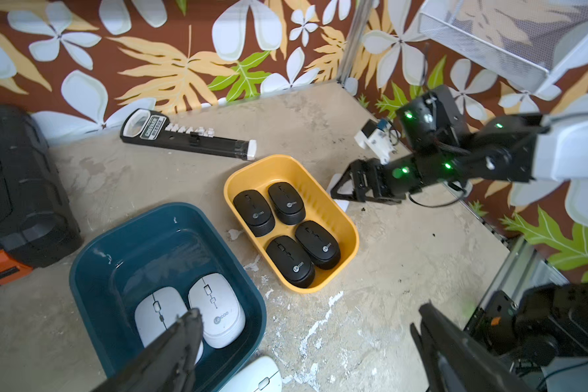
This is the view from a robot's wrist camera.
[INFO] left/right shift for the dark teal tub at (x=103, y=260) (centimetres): 30.1 left
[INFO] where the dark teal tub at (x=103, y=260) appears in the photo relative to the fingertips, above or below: above
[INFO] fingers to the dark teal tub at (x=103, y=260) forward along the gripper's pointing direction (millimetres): 179
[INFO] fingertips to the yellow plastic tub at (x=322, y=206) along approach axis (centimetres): 32.9
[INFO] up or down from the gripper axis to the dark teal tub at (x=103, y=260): down
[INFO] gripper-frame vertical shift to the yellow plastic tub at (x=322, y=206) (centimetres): 13.5 down
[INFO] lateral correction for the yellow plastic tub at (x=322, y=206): right
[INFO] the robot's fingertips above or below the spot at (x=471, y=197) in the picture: below
